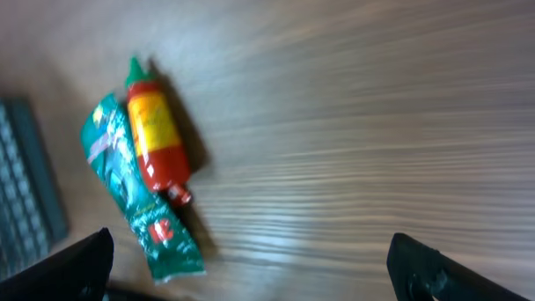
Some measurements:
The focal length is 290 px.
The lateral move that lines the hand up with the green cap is 14.8 cm to the left.
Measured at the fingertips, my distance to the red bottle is 28.4 cm.
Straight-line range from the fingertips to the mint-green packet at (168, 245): 38.3 cm.
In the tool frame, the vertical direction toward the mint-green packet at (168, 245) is down.
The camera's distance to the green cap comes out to 37.3 cm.
